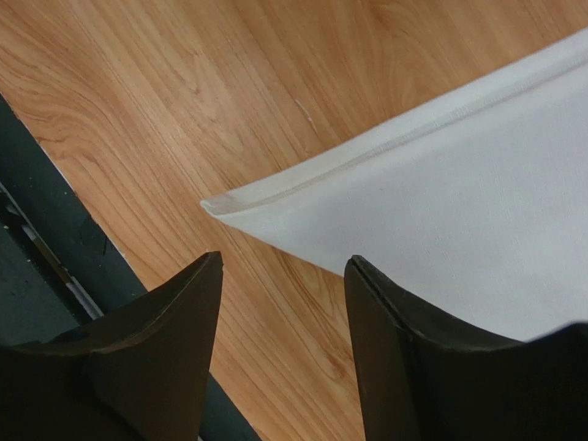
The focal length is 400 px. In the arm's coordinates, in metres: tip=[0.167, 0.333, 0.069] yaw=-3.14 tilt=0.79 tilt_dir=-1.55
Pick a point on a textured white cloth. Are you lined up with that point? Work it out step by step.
Textured white cloth: at (501, 196)
Spot straight below the gripper: (284, 243)
Gap right in the picture ≈ 0.109 m
Gap up in the picture ≈ 0.023 m
Picture right, in the arm's axes = (cos(yaw), sin(yaw)) = (cos(-3.14), sin(-3.14)) = (-1.000, -0.002)
Picture up, in the arm's axes = (-sin(yaw), cos(yaw)) = (0.002, -1.000)
Move = gap right · picture right + gap up · picture up = 0.109 · (-1.000, -0.002) + 0.023 · (0.002, -1.000) = (-0.109, -0.023) m
Goal = tip + move = (0.167, 0.333) + (-0.109, -0.023) = (0.058, 0.310) m
Distance to move = √((-0.109)² + (-0.023)²) = 0.111 m
Lined up (within 0.02 m)? 0.111 ≥ 0.02, so no
